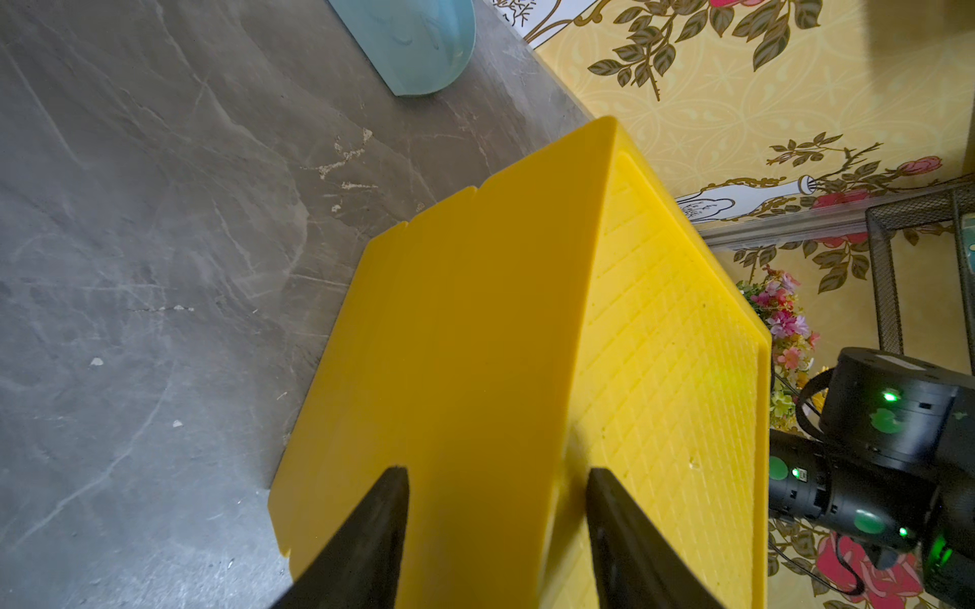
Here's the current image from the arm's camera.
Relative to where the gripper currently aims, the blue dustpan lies sixty-nine millimetres left and one hundred forty-six millimetres up.
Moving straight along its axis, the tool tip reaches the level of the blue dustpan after three hundred eighteen millimetres.
